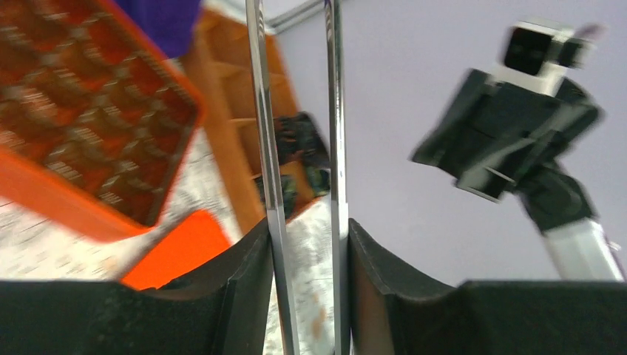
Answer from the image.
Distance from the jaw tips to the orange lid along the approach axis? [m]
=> 0.109
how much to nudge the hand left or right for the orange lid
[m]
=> 0.142 left
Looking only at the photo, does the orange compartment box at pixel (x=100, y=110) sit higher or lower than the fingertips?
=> higher
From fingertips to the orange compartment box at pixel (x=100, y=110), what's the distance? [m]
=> 0.247
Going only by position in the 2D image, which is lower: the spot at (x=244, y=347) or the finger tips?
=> the spot at (x=244, y=347)
